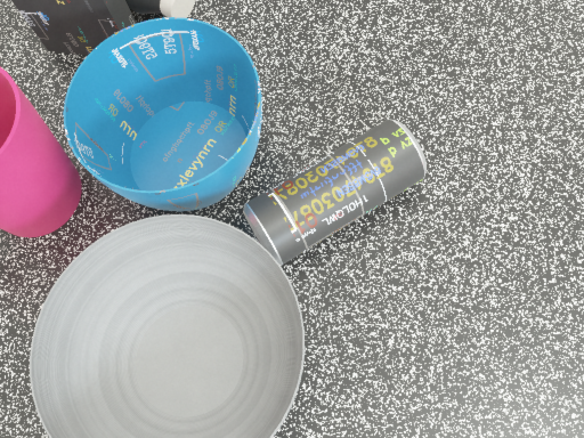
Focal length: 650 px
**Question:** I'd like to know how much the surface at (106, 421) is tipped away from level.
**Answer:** 44 degrees

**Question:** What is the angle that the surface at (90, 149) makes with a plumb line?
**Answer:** 11 degrees

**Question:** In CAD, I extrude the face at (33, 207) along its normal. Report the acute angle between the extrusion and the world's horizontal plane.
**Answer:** 5 degrees

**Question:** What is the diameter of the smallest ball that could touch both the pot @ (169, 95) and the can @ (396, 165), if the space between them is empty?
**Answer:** 0.6 inches

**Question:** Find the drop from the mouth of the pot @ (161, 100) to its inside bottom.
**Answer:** 3.3 inches

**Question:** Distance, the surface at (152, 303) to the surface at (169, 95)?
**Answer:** 7.0 inches

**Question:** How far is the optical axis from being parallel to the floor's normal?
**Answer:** 21 degrees

